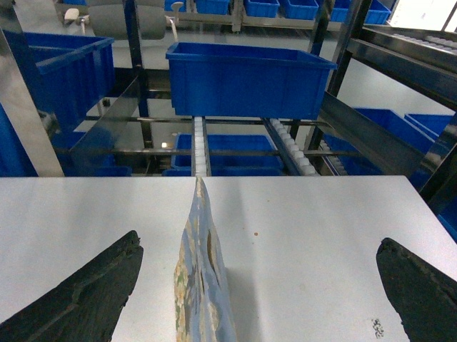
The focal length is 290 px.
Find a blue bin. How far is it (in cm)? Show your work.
Pixel: (288, 94)
Edge pixels: (170, 78), (325, 83)
Span in the image = sqrt((325 - 170)^2 + (83 - 78)^2) = 155 px
Real span: about 44.6 cm
Depth = focal length * real span / span in the image = 290 * 44.6 / 155 = 83.4 cm
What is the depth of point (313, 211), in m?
0.419
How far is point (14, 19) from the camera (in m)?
0.302
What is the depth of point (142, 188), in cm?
41.9
